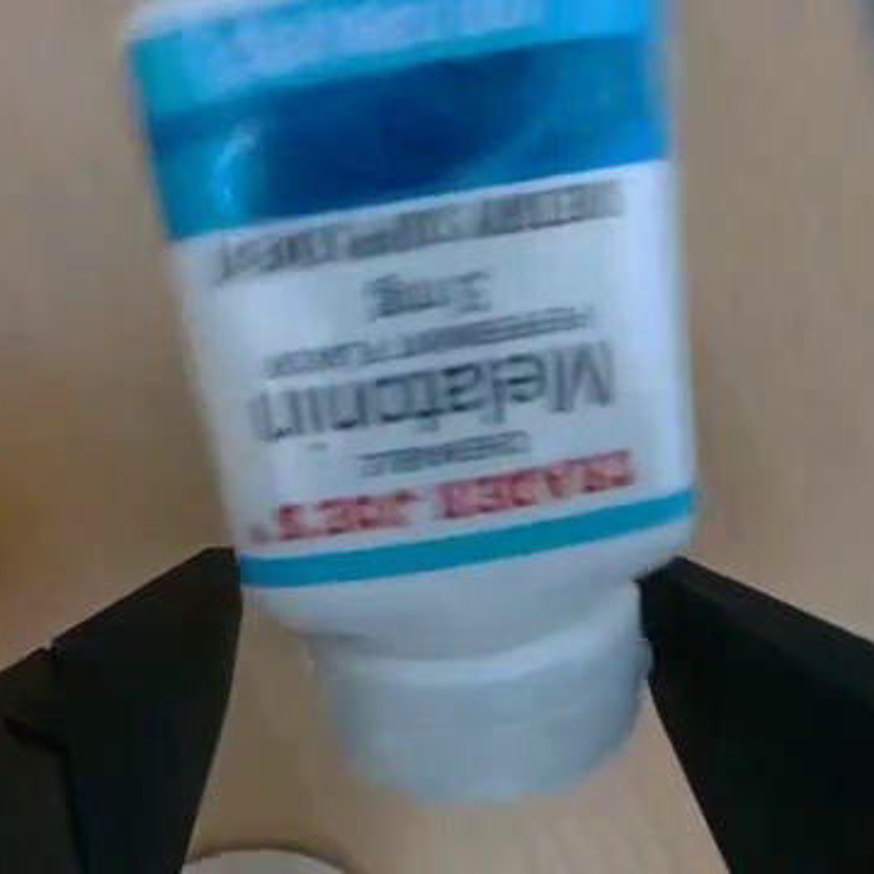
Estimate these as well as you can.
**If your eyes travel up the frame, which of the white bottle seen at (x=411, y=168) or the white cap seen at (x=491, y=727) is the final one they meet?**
the white bottle

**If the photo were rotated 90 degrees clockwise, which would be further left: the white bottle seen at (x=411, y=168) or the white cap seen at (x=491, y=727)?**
the white cap

